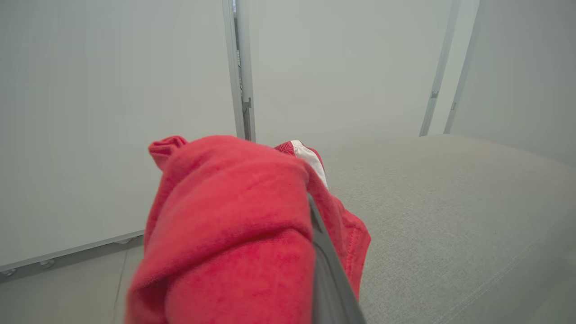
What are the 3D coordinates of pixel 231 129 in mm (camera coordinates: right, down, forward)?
(-205, -187, 809)

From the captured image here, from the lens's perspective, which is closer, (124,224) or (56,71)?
(56,71)

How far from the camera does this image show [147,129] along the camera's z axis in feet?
2.257

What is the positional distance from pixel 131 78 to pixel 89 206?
16.94 inches

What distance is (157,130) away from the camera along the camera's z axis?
2.300 feet

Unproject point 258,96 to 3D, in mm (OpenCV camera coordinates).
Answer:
(-106, -308, 802)

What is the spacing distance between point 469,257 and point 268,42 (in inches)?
31.10

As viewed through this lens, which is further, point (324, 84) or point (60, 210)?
point (324, 84)

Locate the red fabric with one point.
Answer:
(225, 234)

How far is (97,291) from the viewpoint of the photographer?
26.10 inches

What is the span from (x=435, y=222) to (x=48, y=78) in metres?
0.930

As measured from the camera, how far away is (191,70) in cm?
67.8

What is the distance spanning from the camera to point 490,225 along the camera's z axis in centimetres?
36.2

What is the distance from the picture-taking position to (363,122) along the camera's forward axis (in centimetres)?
107.4

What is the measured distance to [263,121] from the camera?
33.57 inches

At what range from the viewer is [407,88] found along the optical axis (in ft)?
3.619

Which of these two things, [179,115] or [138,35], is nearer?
[138,35]

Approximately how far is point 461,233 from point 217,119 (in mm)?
738
